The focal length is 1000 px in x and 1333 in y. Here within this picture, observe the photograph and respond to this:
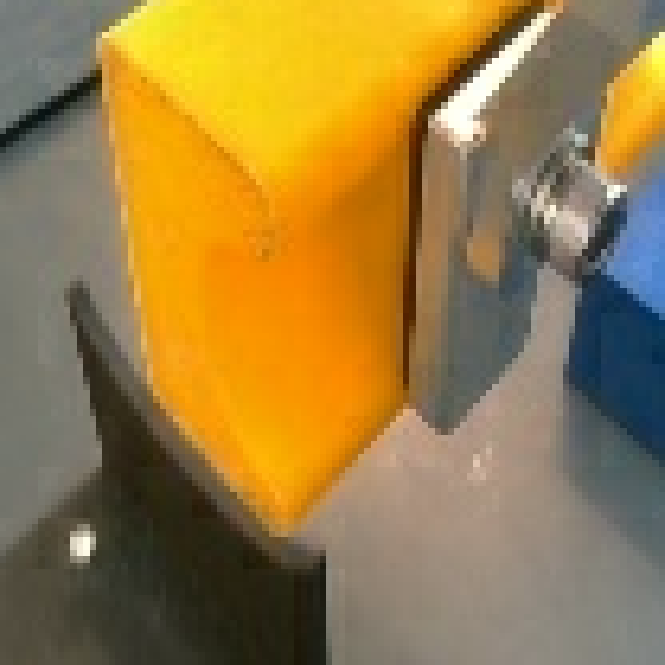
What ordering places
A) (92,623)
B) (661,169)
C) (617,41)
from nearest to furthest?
(617,41), (92,623), (661,169)

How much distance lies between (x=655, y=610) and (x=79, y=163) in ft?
1.011

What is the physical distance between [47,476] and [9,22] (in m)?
0.199

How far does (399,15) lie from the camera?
12.2cm

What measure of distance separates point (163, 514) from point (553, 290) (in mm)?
190

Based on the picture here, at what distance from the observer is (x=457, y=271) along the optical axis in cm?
12.6

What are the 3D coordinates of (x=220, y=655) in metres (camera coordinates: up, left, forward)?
(-0.083, 0.038, 0.336)

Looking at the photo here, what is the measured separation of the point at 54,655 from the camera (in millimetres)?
337

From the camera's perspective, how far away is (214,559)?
0.329 meters

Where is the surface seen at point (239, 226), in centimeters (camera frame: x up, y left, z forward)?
(0.9, 1.1, 11.9)

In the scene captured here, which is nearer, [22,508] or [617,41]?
[617,41]

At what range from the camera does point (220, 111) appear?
113mm

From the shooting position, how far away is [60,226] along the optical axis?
46.7 centimetres

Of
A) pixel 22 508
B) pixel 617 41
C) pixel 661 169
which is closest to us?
pixel 617 41

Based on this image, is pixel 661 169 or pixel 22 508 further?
pixel 661 169

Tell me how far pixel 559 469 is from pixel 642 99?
23.5 cm

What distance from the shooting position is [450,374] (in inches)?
5.36

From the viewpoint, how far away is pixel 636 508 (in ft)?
1.235

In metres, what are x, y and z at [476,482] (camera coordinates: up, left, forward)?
(-0.044, -0.056, 0.384)

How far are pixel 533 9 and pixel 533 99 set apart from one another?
13mm

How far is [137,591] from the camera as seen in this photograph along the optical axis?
35.1 centimetres

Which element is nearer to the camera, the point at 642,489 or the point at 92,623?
the point at 92,623

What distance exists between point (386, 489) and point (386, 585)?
3.4 cm
